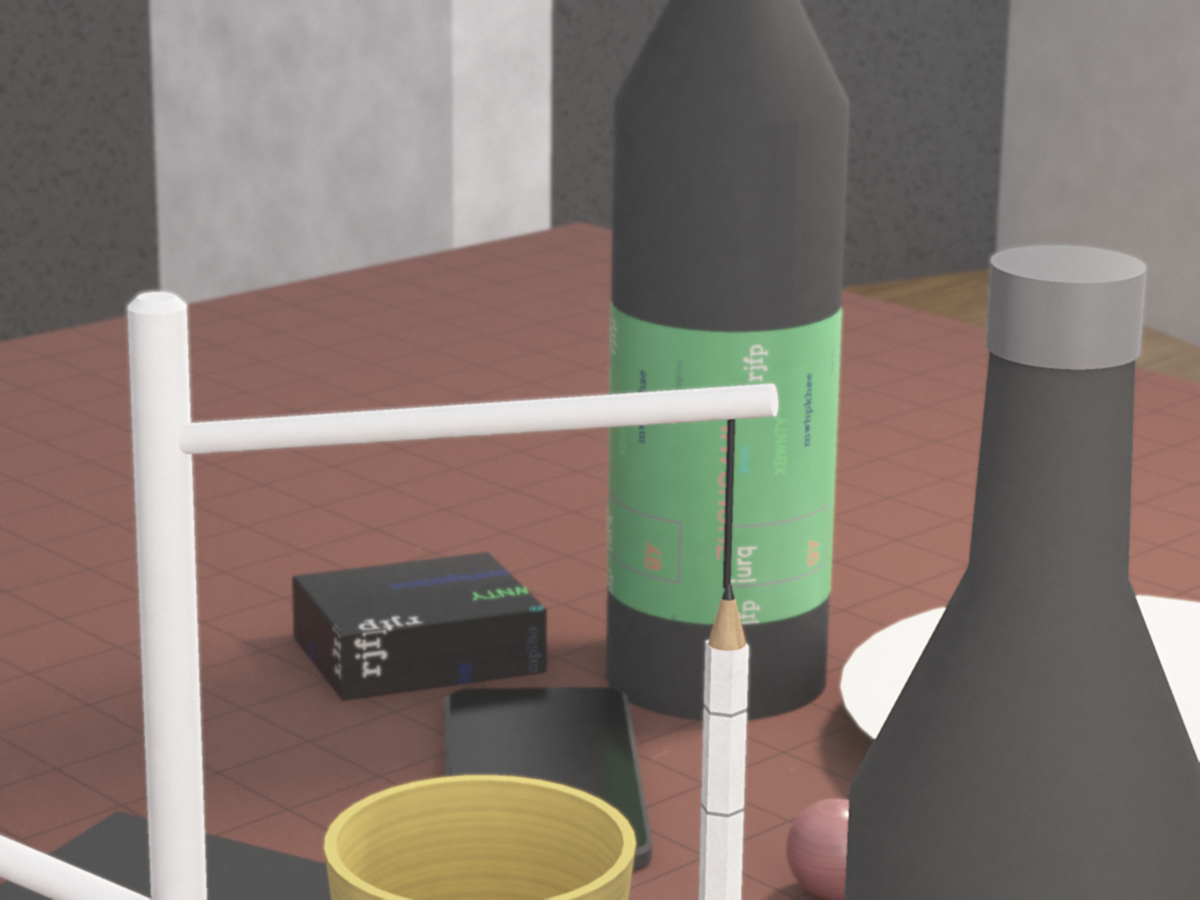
I want to know how far the box near (418,625) is from the surface at (94,505). No need to be exact.
27 centimeters.
The surface at (1009,487) and the surface at (281,725): distance? No need to be exact.
57 centimeters.
how far away is the surface at (895,654) from the camera in this shot
No need to be exact.
111 centimeters.
